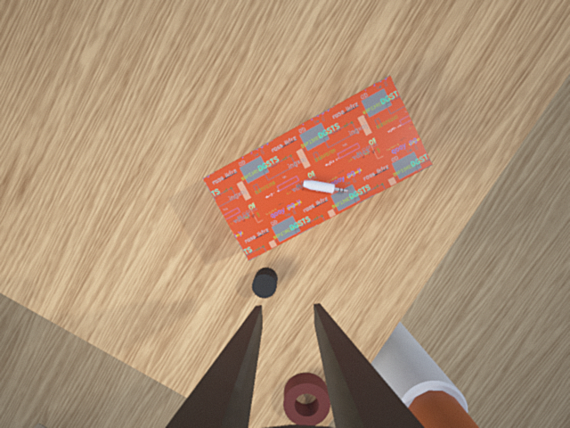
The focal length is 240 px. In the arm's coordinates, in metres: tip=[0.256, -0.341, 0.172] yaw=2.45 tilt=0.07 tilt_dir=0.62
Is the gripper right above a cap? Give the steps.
Cap: at (264, 283)
Going straight down, the gripper lands at: (288, 258)
Offset right in the picture ~ -0.029 m
Offset up in the picture ~ -0.021 m
Picture right, in the arm's axes = (cos(yaw), sin(yaw)) = (cos(2.45), sin(2.45)) = (-0.770, 0.638)
Picture up, in the arm's axes = (-sin(yaw), cos(yaw)) = (-0.638, -0.770)
Move = offset right * picture right + offset up * picture up = -0.029 * (-0.770, 0.638) + (-0.021) * (-0.638, -0.770) = (0.036, -0.002) m
New position = tip + move = (0.256, -0.341) + (0.036, -0.002) = (0.292, -0.343) m
Length of the move = sqrt(0.036**2 + (-0.002)**2) = 0.036 m
Lined up (within 0.02 m)? 0.036 >= 0.02, so no
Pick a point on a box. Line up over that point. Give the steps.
Box: at (322, 152)
Going straight down, the gripper lands at: (288, 258)
Offset right in the picture ~ 0.037 m
Offset up in the picture ~ 0.123 m
Picture right, in the arm's axes = (cos(yaw), sin(yaw)) = (cos(2.45), sin(2.45)) = (-0.770, 0.638)
Picture up, in the arm's axes = (-sin(yaw), cos(yaw)) = (-0.638, -0.770)
Move = offset right * picture right + offset up * picture up = 0.037 * (-0.770, 0.638) + 0.123 * (-0.638, -0.770) = (-0.107, -0.071) m
New position = tip + move = (0.256, -0.341) + (-0.107, -0.071) = (0.149, -0.412) m
Length of the move = sqrt((-0.107)**2 + (-0.071)**2) = 0.128 m
Lined up before the move (within 0.02 m)? 0.128 >= 0.02, so no
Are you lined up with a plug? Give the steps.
Plug: at (322, 186)
Going straight down, the gripper lands at: (288, 258)
Offset right in the picture ~ 0.035 m
Offset up in the picture ~ 0.090 m
Picture right, in the arm's axes = (cos(yaw), sin(yaw)) = (cos(2.45), sin(2.45)) = (-0.770, 0.638)
Picture up, in the arm's axes = (-sin(yaw), cos(yaw)) = (-0.638, -0.770)
Move = offset right * picture right + offset up * picture up = 0.035 * (-0.770, 0.638) + 0.090 * (-0.638, -0.770) = (-0.084, -0.047) m
New position = tip + move = (0.256, -0.341) + (-0.084, -0.047) = (0.172, -0.388) m
Length of the move = sqrt((-0.084)**2 + (-0.047)**2) = 0.096 m
Lined up (within 0.02 m)? 0.096 >= 0.02, so no
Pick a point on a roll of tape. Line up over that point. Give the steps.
Roll of tape: at (309, 409)
Going straight down, the gripper lands at: (288, 258)
Offset right in the picture ~ 0.022 m
Offset up in the picture ~ -0.205 m
Picture right, in the arm's axes = (cos(yaw), sin(yaw)) = (cos(2.45), sin(2.45)) = (-0.770, 0.638)
Picture up, in the arm's axes = (-sin(yaw), cos(yaw)) = (-0.638, -0.770)
Move = offset right * picture right + offset up * picture up = 0.022 * (-0.770, 0.638) + (-0.205) * (-0.638, -0.770) = (0.114, 0.172) m
New position = tip + move = (0.256, -0.341) + (0.114, 0.172) = (0.370, -0.169) m
Length of the move = sqrt(0.114**2 + 0.172**2) = 0.206 m
Lined up before the move (within 0.02 m)? 0.206 >= 0.02, so no
